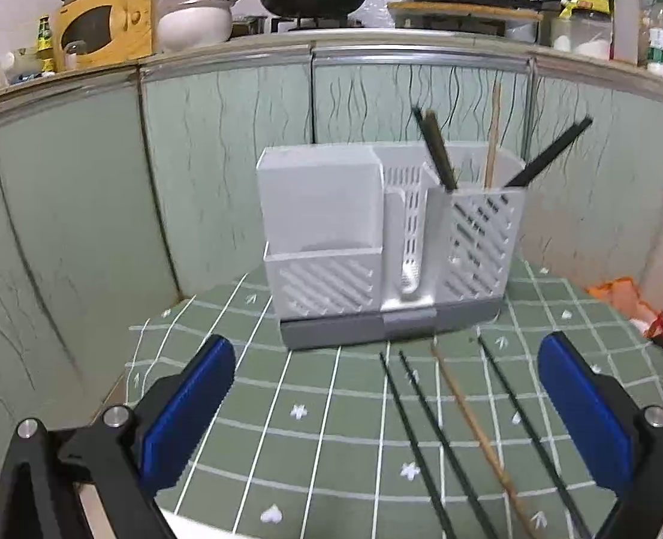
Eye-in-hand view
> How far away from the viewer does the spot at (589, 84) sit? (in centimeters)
54.3 cm
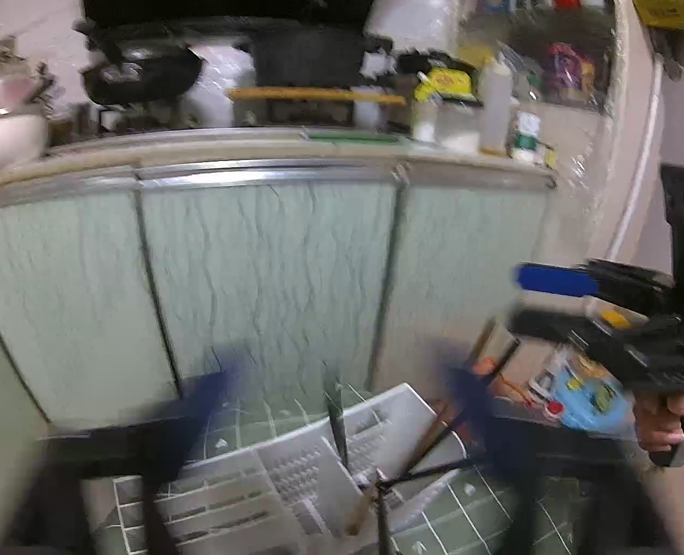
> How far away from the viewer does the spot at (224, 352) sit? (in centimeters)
64.4 cm
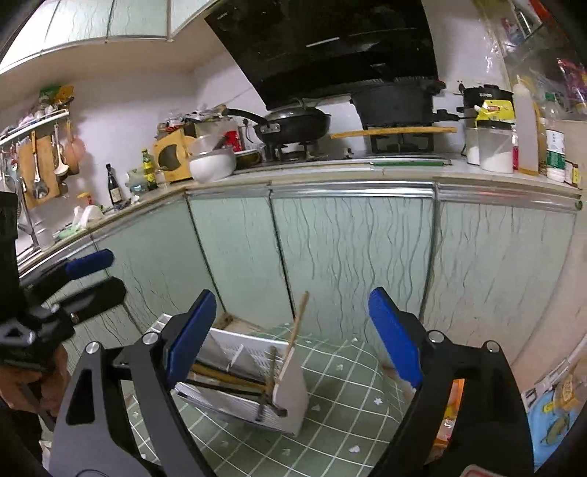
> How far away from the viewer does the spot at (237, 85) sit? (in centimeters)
117.5 cm
